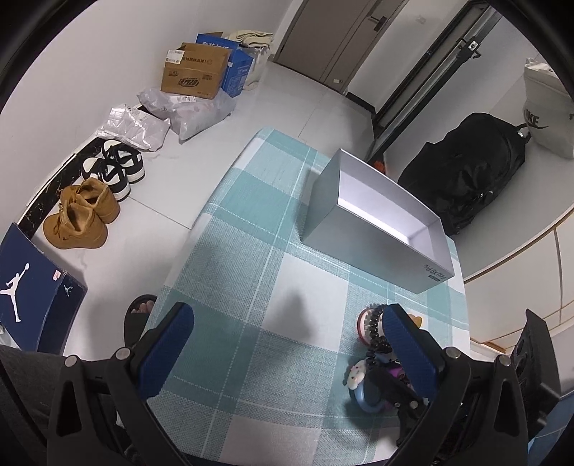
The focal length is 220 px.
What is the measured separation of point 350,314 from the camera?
0.656 ft

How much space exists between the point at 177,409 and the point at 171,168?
0.784 metres

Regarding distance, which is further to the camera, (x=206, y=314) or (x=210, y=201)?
(x=210, y=201)

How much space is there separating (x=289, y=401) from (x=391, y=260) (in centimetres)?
16.2

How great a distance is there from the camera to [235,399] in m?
0.126

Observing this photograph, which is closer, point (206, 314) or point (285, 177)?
point (206, 314)

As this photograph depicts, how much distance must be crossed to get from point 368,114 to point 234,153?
1.822 metres

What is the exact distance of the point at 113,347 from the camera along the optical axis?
384 mm

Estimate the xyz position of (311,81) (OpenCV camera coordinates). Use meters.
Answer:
(0.245, -1.627, 1.763)

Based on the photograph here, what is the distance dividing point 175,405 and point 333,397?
0.410ft

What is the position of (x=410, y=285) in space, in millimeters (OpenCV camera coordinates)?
(153, 50, 239)

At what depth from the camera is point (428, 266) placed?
0.661 feet

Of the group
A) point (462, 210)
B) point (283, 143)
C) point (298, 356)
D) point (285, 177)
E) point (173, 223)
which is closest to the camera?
point (298, 356)

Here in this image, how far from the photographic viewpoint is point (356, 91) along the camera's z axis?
6.044 feet

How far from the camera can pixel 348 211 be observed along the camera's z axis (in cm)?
17.0

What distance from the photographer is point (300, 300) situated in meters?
0.187

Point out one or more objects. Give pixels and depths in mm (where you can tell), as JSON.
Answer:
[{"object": "open silver cardboard box", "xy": [372, 222]}, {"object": "teal-and-white checked tablecloth", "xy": [251, 251], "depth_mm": 190}]

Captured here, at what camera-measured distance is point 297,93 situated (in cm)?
145.6
